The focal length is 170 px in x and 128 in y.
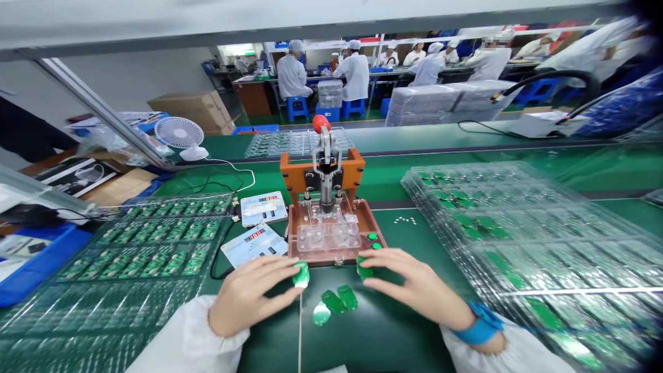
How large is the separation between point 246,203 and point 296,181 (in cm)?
28.0

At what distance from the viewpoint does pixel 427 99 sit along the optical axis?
5.827 ft

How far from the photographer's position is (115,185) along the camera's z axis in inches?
21.98

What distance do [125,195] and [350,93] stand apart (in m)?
3.386

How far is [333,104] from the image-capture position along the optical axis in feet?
9.604

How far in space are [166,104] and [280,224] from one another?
80.96 inches

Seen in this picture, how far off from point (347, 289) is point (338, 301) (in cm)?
3.1

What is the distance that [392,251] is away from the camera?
302mm

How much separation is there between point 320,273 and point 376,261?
185 millimetres

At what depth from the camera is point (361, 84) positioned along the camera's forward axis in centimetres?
280.2

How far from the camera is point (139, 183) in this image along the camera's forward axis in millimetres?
631

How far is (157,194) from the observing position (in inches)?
25.43

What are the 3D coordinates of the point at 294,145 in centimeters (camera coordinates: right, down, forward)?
(-17.9, -26.0, 81.6)

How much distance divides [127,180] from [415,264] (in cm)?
99.6

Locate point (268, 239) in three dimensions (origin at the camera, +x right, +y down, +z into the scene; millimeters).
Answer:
(-148, 164, 388)

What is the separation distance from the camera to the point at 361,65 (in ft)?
8.216

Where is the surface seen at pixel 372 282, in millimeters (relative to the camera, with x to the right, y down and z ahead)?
(60, 192, 267)

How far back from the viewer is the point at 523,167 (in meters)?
0.591
